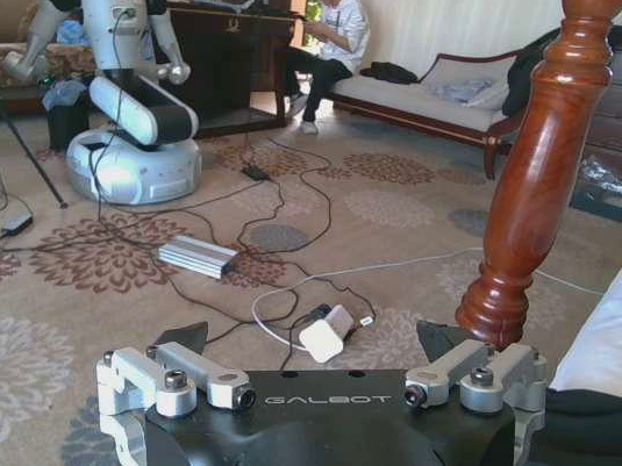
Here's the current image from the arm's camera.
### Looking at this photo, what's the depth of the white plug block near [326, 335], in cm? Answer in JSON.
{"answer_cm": 123}

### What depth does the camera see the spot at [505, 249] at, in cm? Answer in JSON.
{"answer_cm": 68}

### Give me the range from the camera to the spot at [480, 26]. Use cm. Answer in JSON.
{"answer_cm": 347}

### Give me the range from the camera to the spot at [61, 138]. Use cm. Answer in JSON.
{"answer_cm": 239}

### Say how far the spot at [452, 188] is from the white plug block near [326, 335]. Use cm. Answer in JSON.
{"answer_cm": 176}

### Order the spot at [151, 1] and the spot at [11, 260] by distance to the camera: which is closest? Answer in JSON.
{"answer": "spot at [11, 260]"}

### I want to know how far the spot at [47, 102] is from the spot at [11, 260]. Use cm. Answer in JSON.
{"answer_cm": 120}

